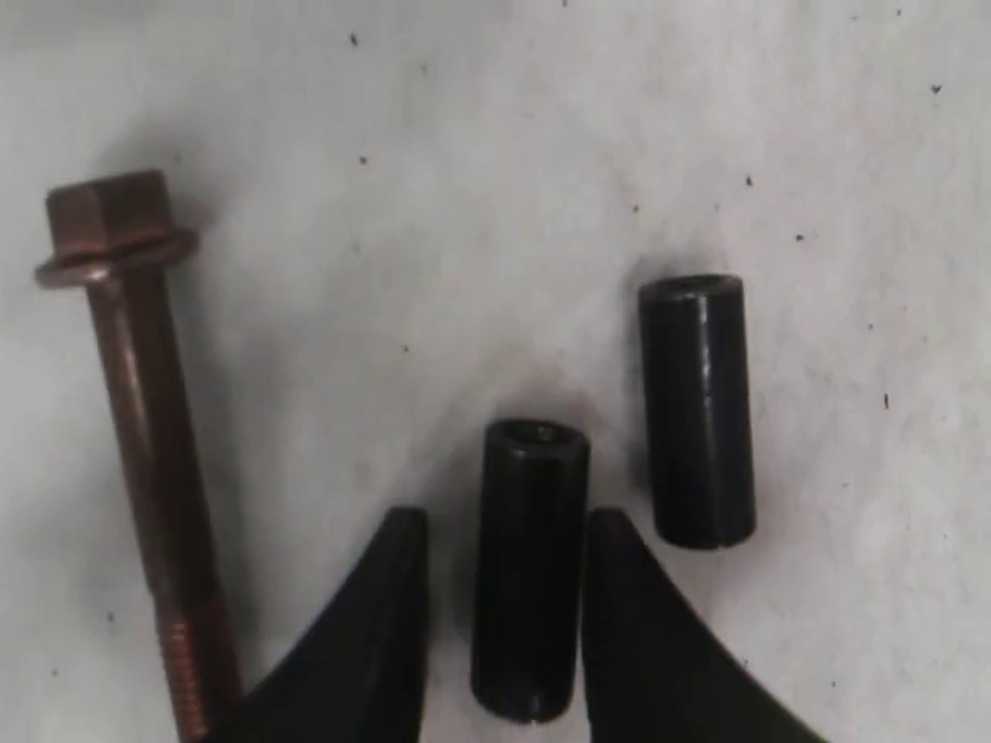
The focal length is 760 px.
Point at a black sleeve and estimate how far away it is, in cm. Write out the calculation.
Location: (533, 573)
Opposite edges: (475, 567), (580, 574)
Span in the image = sqrt((580 - 475)^2 + (574 - 567)^2) = 105 px
Real span: about 1.4 cm
Depth = focal length * real span / span in the image = 760 * 1.4 / 105 = 10.1 cm
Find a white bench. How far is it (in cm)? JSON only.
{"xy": [463, 110], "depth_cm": 10.5}
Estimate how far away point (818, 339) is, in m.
0.132
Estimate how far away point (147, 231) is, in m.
0.093
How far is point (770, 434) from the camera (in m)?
0.134
